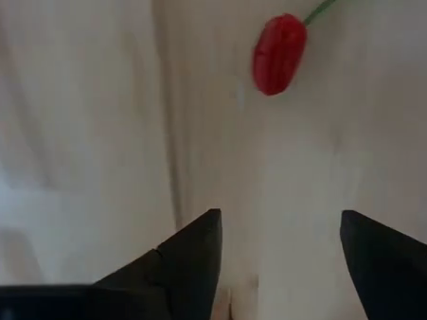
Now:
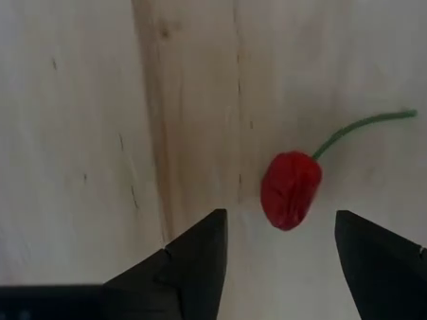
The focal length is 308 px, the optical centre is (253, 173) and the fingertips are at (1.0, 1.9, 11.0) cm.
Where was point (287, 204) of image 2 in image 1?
[270, 60]
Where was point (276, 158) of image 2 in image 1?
[266, 24]
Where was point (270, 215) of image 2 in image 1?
[256, 80]
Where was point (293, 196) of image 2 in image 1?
[276, 54]
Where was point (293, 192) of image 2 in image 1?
[276, 50]
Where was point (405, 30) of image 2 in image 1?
out of view
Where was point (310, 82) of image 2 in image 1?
out of view
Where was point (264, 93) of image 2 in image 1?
out of view
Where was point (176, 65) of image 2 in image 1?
out of view
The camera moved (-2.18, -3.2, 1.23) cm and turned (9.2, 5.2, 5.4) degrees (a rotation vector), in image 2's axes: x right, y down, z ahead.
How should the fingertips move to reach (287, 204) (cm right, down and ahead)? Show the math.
Same point in image 1: (270, 60)
Lens distortion: small
With the camera's turn undone = (270, 60) rotated by (-9.2, -5.2, -5.4) degrees = (234, 114)
Disparity in y = 114 - 204 = -90 px
Pixels from centre = 114 - 173 = -59 px
Depth = (focal length * move down - pixels from centre * move ahead) / disparity = (308 * (-3.2) - (-59) * 1.23) / (-90) = (-985.6 - (-72.57)) / (-90) = -913.03 / (-90) = 10.1 cm
Right of the camera = (x - centre x) * depth / focal length = (287 - 253) * 10.1 / 308 = 1.1 cm
Down from the camera = (y - centre y) * depth / focal length = (204 - 173) * 10.1 / 308 = 1.0 cm
Offset = (right, down, depth) - fingertips = (1.1, 1.0, 10.1) - (1.0, 1.9, 11.0) = (0.1, -0.9, -0.9) cm
Between the fingers? maybe
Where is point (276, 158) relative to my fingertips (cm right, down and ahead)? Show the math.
Same point in image 1: (266, 24)
Lens distortion: small
With the camera's turn undone = (266, 24) rotated by (-9.2, -5.2, -5.4) degrees = (227, 82)
Disparity in y = 82 - 158 = -76 px
Pixels from centre = 82 - 173 = -91 px
Depth = (focal length * move down - pixels from centre * move ahead) / disparity = (308 * (-3.2) - (-91) * 1.23) / (-76) = (-985.6 - (-111.93)) / (-76) = -873.67 / (-76) = 11.5 cm
Right of the camera = (x - centre x) * depth / focal length = (276 - 253) * 11.5 / 308 = 0.9 cm
Down from the camera = (y - centre y) * depth / focal length = (158 - 173) * 11.5 / 308 = -0.6 cm
Offset = (right, down, depth) - fingertips = (0.9, -0.6, 11.5) - (1.0, 1.9, 11.0) = (-0.1, -2.5, 0.5) cm
Between the fingers? no
